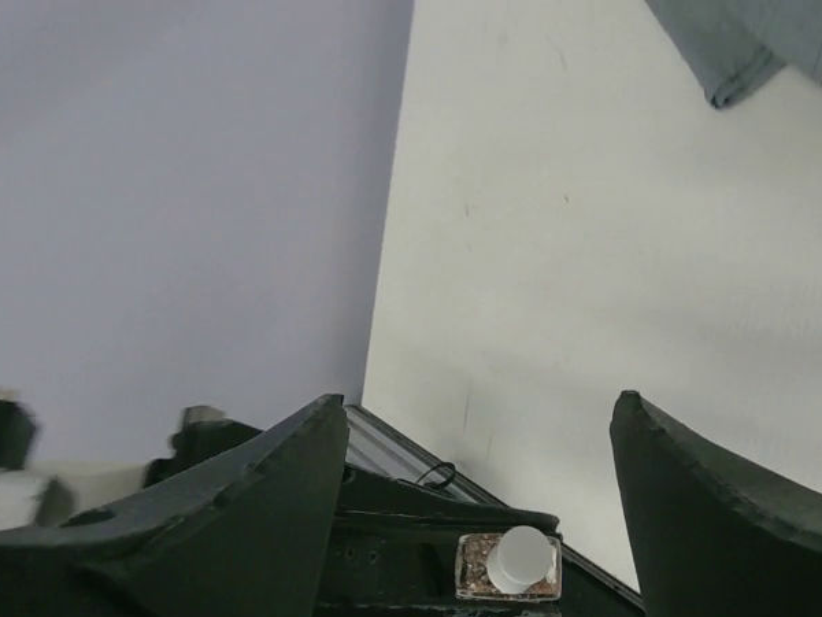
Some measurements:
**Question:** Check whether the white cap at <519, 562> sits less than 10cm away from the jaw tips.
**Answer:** Yep.

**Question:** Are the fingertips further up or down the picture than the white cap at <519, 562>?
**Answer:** Up.

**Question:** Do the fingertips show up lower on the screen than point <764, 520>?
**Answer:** Nope.

